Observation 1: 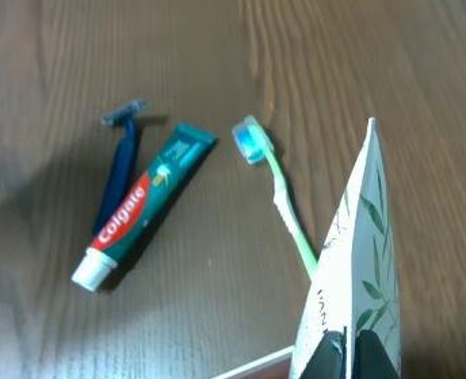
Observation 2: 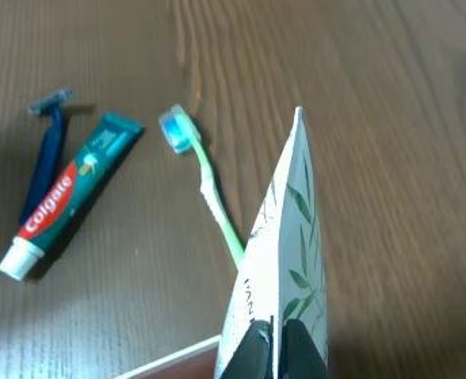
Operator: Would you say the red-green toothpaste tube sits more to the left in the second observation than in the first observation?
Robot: yes
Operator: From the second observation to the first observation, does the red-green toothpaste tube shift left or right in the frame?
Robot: right
